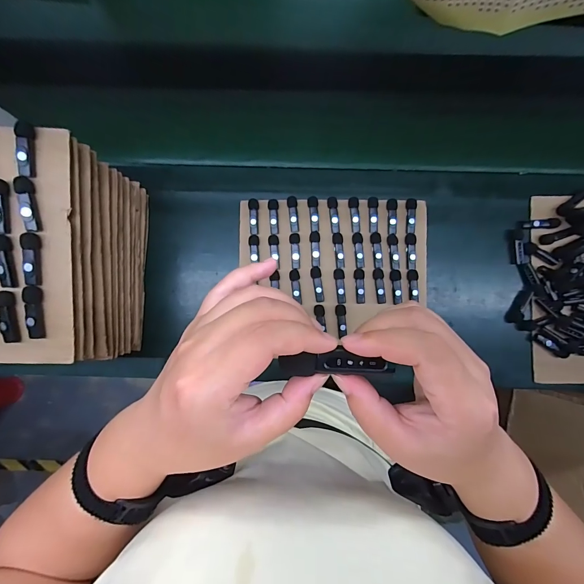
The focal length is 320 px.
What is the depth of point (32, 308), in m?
0.400
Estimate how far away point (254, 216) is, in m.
0.603
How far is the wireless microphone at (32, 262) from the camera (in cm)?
39.9
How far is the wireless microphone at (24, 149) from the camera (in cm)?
39.2
